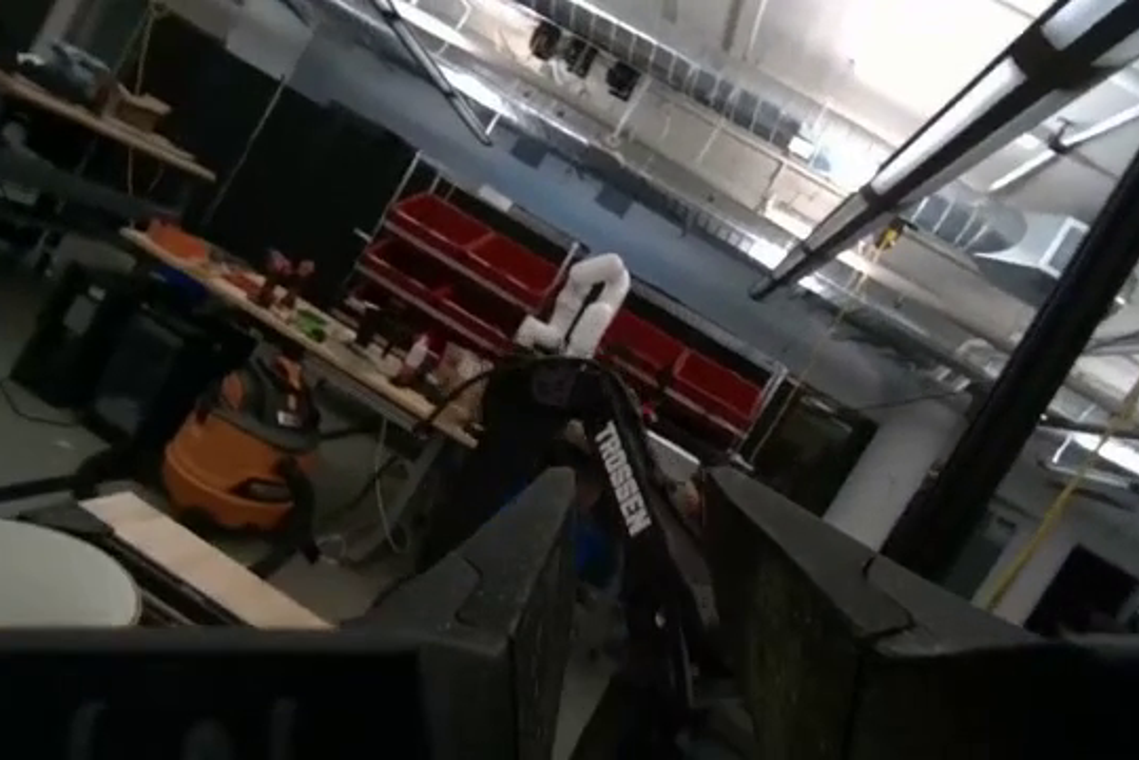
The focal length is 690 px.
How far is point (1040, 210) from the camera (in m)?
3.58
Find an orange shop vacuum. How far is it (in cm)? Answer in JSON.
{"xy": [239, 461], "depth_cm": 246.0}
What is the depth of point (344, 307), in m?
3.48
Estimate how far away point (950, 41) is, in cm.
278.7
